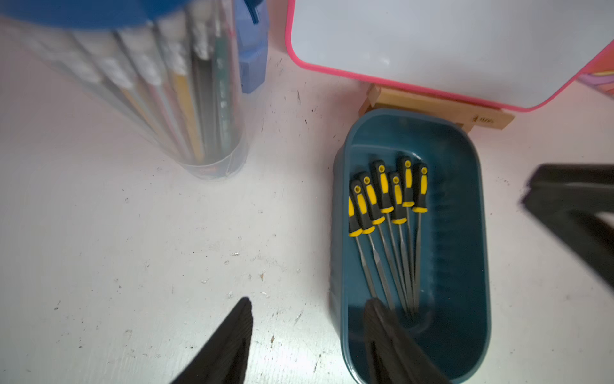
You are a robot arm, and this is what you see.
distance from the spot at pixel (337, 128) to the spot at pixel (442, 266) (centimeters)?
20.3 centimetres
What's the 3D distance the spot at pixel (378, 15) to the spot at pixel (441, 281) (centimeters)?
27.5 centimetres
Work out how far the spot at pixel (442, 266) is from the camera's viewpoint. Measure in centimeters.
26.2 centimetres
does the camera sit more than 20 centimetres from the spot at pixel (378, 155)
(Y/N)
Y
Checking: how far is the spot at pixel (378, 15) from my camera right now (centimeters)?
18.4 centimetres
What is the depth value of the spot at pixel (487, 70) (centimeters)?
23.3 centimetres
